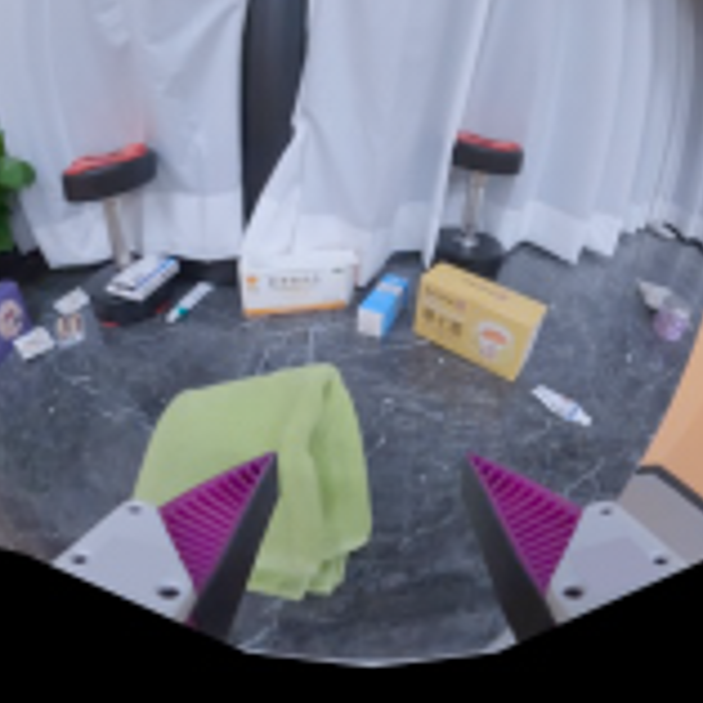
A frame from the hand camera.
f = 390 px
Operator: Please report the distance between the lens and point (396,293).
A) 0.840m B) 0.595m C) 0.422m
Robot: B) 0.595m
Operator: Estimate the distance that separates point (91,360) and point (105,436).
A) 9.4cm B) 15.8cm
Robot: B) 15.8cm
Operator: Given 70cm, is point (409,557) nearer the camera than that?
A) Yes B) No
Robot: A) Yes
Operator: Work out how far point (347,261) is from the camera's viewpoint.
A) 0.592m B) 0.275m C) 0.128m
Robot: A) 0.592m
